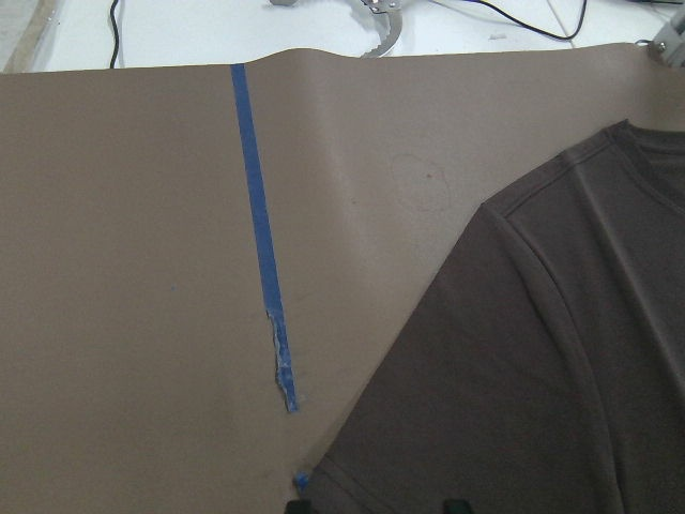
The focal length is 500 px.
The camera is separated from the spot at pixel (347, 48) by 54.6 centimeters.
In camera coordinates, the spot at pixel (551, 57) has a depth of 42.5 centimeters.
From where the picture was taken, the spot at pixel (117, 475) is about 24.4 centimeters away.
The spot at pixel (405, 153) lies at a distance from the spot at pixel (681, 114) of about 25.0 centimeters.
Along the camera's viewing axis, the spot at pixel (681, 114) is 41.5 centimeters out.
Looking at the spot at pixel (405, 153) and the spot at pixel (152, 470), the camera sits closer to the spot at pixel (152, 470).
